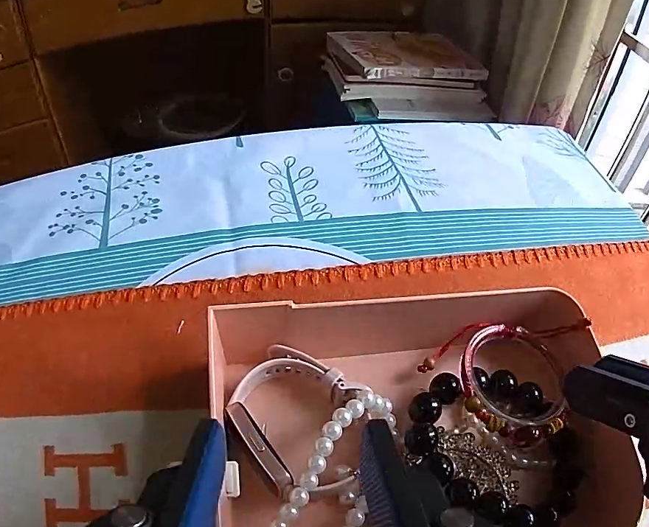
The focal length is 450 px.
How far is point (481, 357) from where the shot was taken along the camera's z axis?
0.220 m

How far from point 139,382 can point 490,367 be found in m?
0.179

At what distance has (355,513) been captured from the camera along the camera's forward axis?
0.164 m

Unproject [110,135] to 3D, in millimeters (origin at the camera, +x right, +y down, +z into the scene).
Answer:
(-585, -372, 1133)

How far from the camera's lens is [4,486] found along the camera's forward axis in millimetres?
161

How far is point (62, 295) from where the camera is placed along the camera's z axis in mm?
240

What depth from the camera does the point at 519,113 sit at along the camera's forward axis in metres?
0.653

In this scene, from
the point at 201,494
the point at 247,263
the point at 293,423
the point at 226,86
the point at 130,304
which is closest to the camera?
the point at 201,494

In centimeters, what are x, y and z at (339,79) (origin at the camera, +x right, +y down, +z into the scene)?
(3.0, -31.6, 73.6)

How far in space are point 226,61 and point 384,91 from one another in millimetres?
595

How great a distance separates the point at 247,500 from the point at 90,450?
80 mm

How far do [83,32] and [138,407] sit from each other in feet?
2.863

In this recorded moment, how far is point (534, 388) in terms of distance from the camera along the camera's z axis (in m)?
0.198

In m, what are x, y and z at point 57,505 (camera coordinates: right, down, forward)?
(-0.123, 0.110, 0.161)

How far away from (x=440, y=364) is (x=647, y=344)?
160 mm

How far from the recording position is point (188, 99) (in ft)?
3.813

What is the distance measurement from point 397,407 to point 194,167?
223mm

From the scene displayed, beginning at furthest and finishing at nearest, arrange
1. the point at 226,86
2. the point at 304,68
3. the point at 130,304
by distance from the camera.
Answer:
1. the point at 226,86
2. the point at 304,68
3. the point at 130,304

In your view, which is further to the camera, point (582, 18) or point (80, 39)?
point (80, 39)

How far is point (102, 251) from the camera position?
10.40 inches

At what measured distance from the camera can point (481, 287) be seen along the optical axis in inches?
10.33

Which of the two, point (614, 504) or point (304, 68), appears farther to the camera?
point (304, 68)

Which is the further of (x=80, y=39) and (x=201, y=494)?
(x=80, y=39)
